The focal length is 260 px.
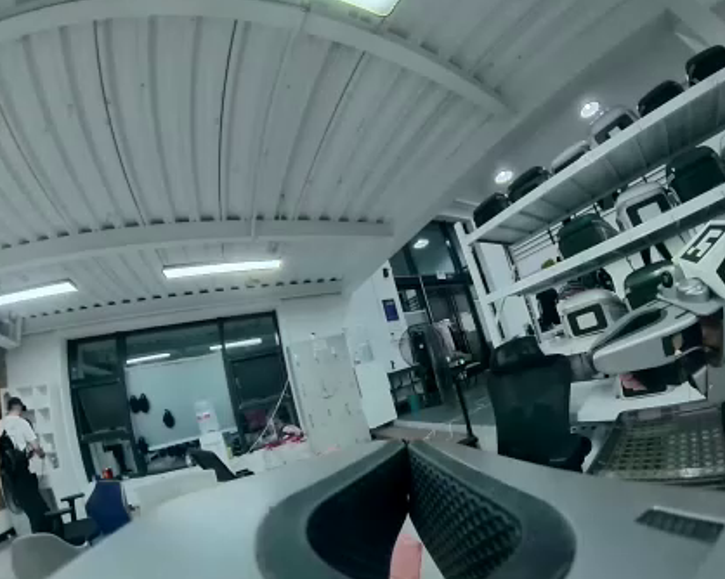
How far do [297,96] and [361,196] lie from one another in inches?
47.61

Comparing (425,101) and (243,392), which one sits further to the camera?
(243,392)

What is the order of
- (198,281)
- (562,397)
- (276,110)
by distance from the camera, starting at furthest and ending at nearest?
(198,281)
(276,110)
(562,397)

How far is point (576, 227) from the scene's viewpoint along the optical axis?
1.053m

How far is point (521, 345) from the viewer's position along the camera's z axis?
1.141 m

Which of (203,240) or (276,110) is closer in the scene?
(276,110)

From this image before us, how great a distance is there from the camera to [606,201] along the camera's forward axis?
116.9 cm

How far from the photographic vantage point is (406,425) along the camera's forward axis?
3285 millimetres

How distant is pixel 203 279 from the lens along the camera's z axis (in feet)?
10.472

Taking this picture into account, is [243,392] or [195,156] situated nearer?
[195,156]

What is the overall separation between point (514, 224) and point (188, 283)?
3.631m

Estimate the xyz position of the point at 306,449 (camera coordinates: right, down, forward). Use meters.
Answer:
(-0.884, 2.306, 3.417)

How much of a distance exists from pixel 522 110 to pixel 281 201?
2.130m

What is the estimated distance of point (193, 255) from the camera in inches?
101.31

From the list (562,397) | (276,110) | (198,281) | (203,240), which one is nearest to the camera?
(562,397)

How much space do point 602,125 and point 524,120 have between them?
771 mm

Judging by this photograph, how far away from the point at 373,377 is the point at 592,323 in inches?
122.54

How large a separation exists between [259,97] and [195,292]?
2894mm

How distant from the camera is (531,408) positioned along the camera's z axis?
1.015 metres

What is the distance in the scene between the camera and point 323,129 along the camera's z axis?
179.1 centimetres

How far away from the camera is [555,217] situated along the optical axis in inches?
55.24

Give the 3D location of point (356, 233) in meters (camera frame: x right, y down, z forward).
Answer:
(-0.075, -0.627, 2.907)

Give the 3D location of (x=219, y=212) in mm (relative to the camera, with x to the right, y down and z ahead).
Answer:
(-1310, -709, 2274)
